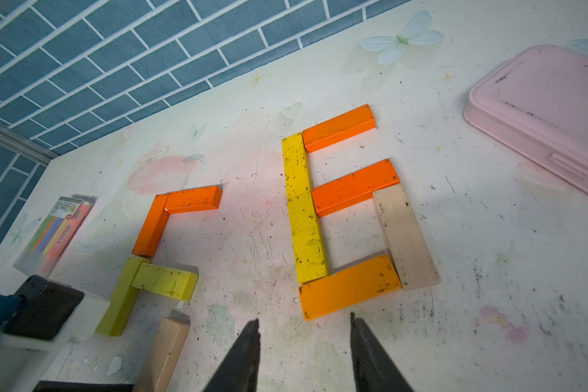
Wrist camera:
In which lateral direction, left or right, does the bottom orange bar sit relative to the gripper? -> Right
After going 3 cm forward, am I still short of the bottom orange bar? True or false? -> True
